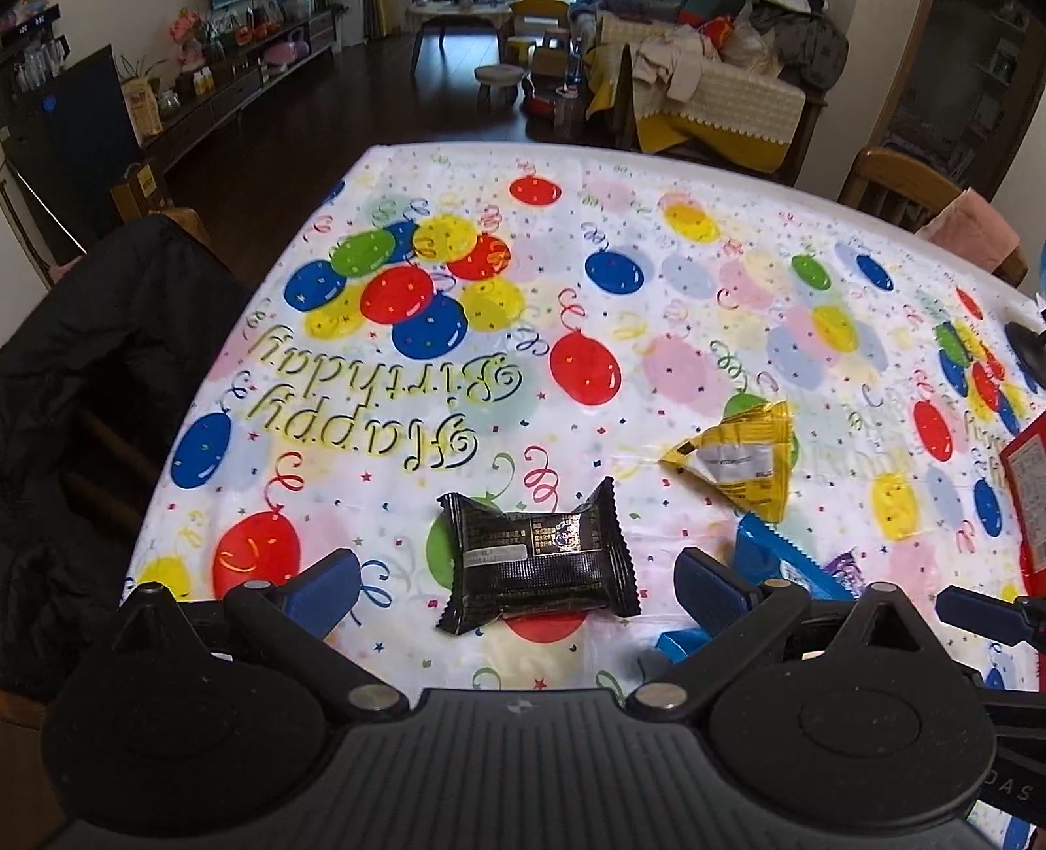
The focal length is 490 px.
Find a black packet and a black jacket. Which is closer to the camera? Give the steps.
Black packet: at (514, 561), depth ~ 17.8 cm
Black jacket: at (132, 329), depth ~ 29.1 cm
Depths: 17.8 < 29.1
Answer: black packet
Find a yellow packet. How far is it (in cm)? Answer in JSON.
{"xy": [742, 456], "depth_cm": 20.5}
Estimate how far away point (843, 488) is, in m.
0.228
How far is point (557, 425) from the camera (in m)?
0.238
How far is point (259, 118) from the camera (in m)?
2.113
